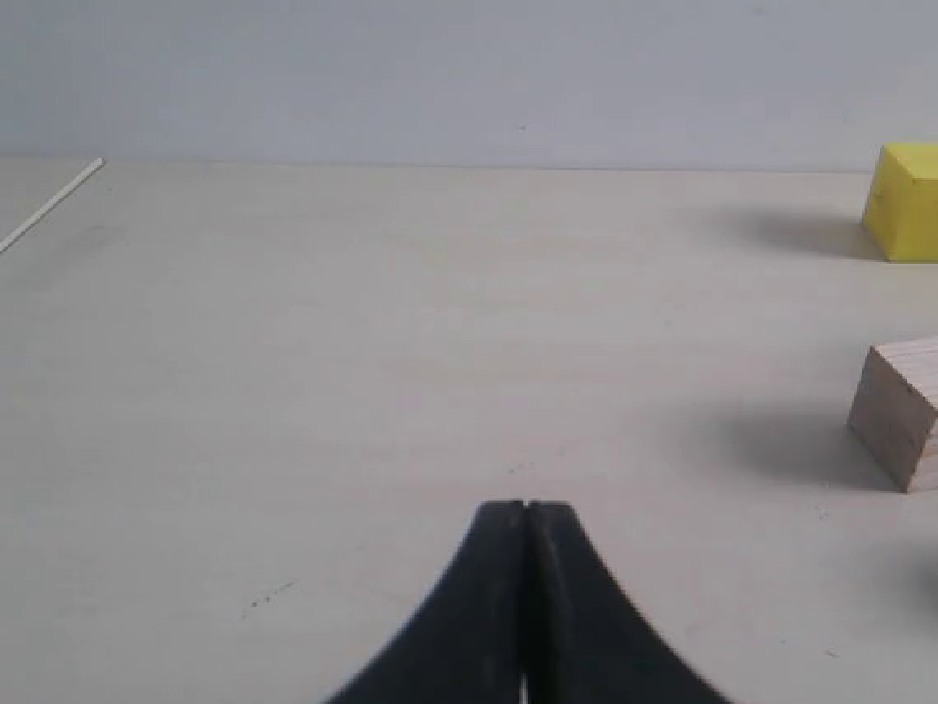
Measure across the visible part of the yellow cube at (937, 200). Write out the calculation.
Physical size ≈ 7.7 cm
Edges: (937, 144), (937, 261)
Apparent size = 261 − 144 = 117 px
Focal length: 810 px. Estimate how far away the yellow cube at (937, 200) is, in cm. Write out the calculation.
Distance from the camera = focal length × physical size / apparent size = 810 × 7.7 / 117 = 53.3 cm
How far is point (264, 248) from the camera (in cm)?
55.3
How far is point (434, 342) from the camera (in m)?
0.46
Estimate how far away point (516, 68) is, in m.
0.62
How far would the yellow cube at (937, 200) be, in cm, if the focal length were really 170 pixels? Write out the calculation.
Distance from the camera = focal length × physical size / apparent size = 170 × 7.7 / 117 = 11.2 cm
